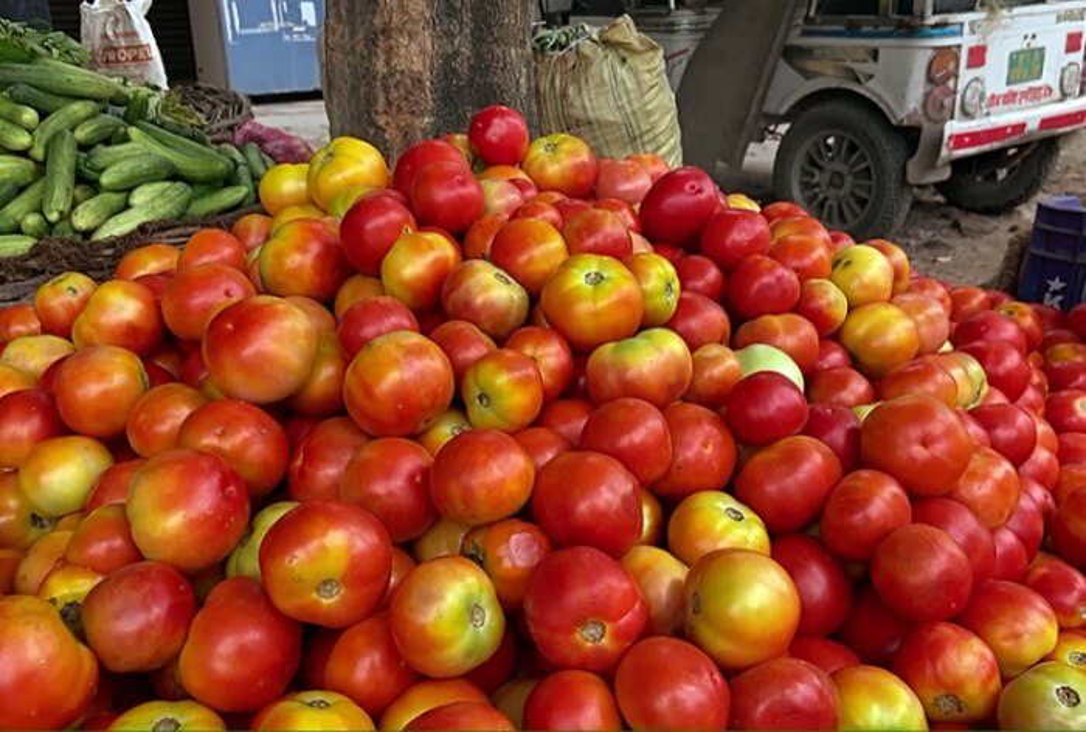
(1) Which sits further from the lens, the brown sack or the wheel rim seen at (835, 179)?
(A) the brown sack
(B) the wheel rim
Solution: B
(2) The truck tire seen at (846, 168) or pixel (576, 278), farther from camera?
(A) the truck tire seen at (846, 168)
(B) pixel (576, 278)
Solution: A
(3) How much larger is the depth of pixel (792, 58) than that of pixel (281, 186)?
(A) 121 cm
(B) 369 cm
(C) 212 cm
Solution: C
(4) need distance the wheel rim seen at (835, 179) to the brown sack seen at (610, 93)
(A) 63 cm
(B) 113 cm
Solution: B
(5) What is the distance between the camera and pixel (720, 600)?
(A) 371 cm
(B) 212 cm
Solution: B
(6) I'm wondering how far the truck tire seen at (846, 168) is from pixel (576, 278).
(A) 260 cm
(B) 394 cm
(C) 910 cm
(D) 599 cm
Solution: A
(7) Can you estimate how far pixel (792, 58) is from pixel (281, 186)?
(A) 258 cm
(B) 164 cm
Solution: A
